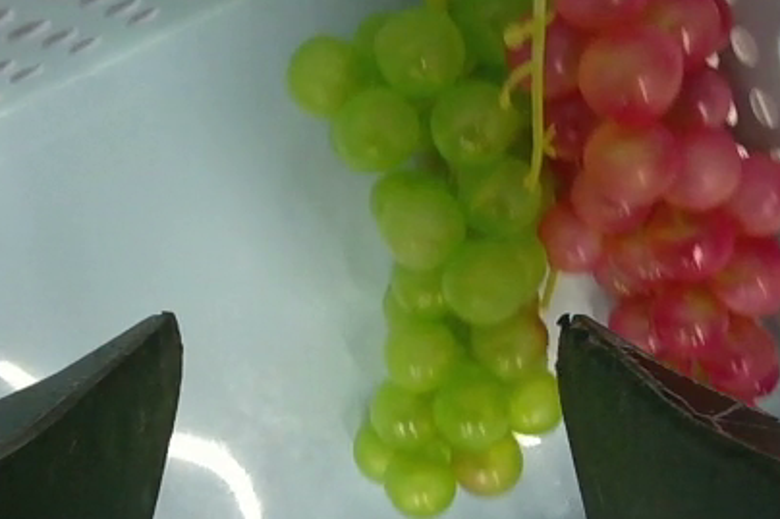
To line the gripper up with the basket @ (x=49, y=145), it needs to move 8 cm left.
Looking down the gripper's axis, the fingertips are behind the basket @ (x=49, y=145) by 6 cm.
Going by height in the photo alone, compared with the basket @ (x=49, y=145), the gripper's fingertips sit lower.
